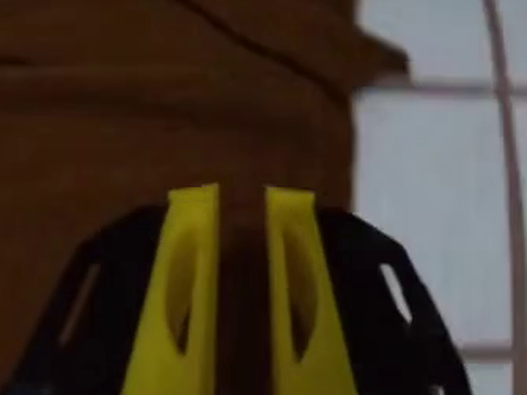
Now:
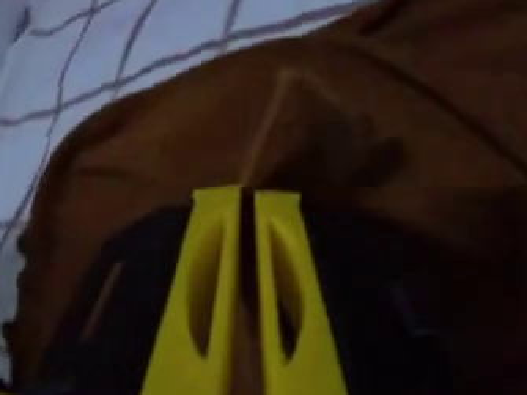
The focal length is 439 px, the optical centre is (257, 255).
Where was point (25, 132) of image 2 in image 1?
out of view
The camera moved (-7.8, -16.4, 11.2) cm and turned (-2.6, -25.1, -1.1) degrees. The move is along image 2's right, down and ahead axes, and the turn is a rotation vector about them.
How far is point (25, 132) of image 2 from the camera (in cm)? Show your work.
In image 1: out of view, so can't triangulate
Depth by eye ≈ 73.8 cm
